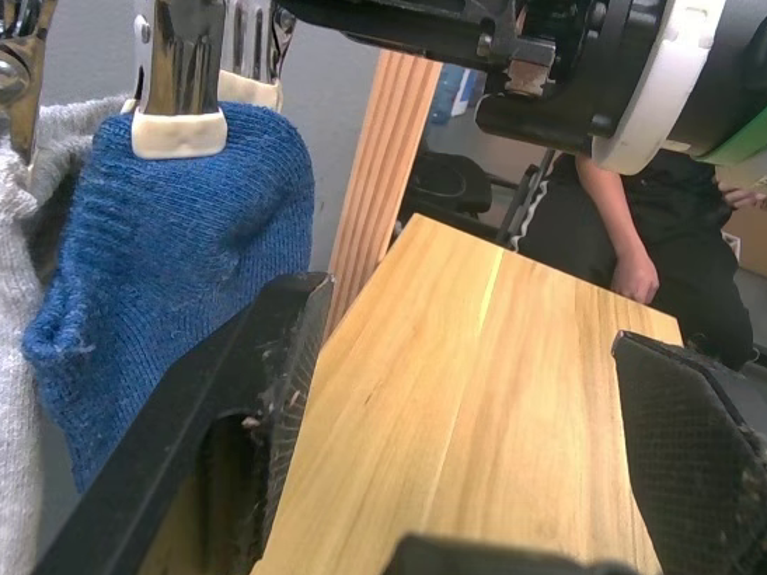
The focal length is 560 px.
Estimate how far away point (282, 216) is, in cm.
11.0
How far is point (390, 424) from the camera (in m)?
0.31
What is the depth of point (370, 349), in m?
0.36
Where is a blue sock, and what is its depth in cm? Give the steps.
Location: (170, 243)
Edge pixels: (34, 366), (283, 119)
Size in the image = sqrt((283 - 34)**2 + (366 - 119)**2) = 351 px
Real size ~ 5.5 cm
Distance from the camera = focal length * real size / size in the image = 560 * 5.5 / 351 = 8.8 cm
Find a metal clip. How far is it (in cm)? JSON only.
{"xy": [21, 28], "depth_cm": 7.4}
